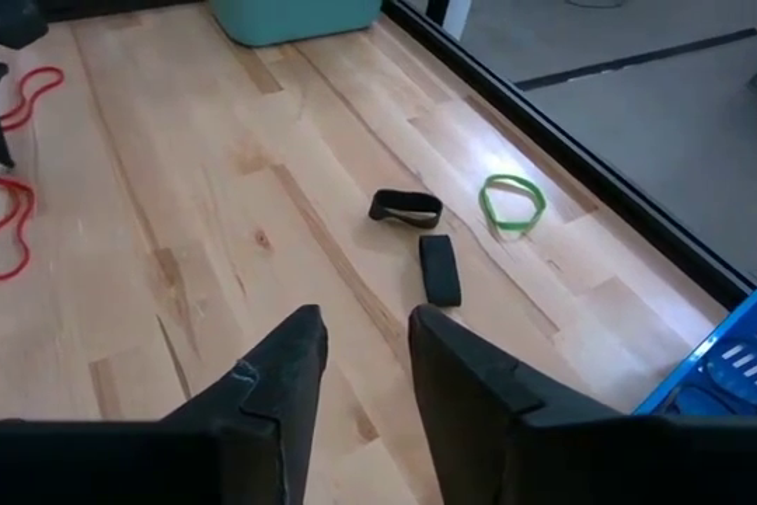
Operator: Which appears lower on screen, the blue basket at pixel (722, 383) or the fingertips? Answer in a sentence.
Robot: The blue basket at pixel (722, 383) is lower in the shot.
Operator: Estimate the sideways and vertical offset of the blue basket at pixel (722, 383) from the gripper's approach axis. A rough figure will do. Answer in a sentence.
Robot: In gripper coordinates, pointing the fingers straight at the blue basket at pixel (722, 383) calls for a shift of 0.24 m to the right and 0.12 m down.
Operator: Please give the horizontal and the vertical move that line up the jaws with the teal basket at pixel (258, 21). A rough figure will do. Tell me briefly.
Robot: 0.08 m to the left and 0.11 m up.
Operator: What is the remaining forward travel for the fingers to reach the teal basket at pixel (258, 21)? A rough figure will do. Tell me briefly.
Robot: 0.42 m ahead.
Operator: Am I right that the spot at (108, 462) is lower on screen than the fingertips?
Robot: Yes.
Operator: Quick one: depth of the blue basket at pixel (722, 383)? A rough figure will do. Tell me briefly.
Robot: About 0.28 m.
